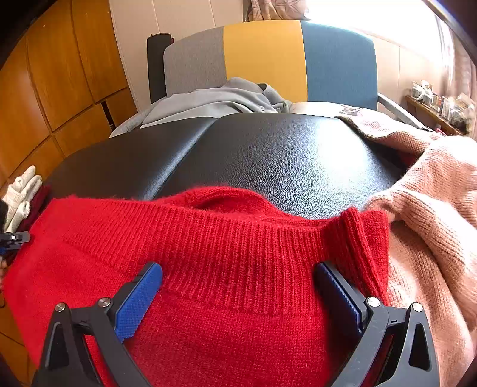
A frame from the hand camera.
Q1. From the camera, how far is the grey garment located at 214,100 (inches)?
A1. That's 24.3 in.

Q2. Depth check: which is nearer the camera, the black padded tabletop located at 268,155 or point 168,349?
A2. Point 168,349 is closer to the camera.

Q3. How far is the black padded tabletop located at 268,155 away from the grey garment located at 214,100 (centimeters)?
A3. Estimated: 52.1 cm.

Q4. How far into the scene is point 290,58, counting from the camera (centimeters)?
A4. Maybe 60.0 cm.

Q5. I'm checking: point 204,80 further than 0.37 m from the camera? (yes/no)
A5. yes

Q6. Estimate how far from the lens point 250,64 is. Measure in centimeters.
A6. Around 66.4 cm.

